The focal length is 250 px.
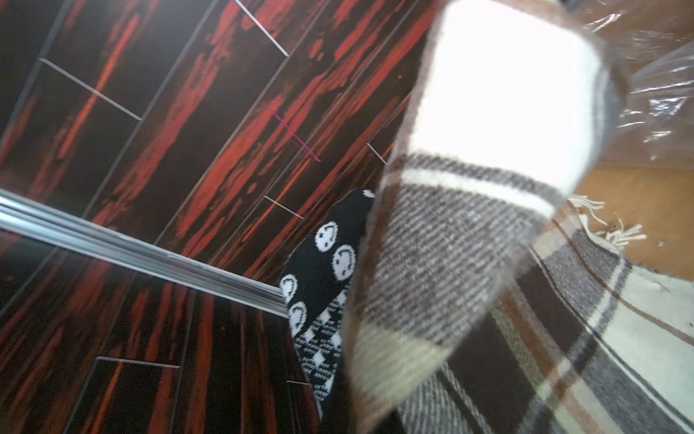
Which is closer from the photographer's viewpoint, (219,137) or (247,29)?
(247,29)

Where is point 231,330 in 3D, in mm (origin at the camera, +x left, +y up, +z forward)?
(253, -234, 550)

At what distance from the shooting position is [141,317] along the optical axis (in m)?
0.445

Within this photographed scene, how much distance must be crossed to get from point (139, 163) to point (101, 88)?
0.112m

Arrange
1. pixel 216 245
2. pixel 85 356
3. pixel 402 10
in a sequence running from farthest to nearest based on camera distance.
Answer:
pixel 216 245 > pixel 402 10 > pixel 85 356

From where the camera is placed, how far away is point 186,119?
0.417m

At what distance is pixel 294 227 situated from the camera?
618mm

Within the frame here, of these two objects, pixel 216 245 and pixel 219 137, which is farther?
pixel 216 245

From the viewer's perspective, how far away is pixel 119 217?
470 mm

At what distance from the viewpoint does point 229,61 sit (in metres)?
0.390

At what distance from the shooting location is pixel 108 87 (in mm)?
365

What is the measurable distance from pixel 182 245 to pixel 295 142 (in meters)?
0.321

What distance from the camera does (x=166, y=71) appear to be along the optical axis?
373 mm

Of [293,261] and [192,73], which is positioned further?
[293,261]

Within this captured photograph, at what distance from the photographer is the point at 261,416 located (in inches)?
18.33

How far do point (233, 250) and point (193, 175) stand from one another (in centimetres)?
19.5

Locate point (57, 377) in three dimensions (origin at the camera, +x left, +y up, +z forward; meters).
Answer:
(0.373, -0.192, 0.328)

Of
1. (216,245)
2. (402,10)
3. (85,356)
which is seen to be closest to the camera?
(85,356)

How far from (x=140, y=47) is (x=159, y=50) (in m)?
0.021

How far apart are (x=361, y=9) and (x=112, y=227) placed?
0.577 meters

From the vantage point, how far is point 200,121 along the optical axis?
0.424 m

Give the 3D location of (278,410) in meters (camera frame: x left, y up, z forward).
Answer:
(0.136, -0.361, 0.499)

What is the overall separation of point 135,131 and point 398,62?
18.49 inches
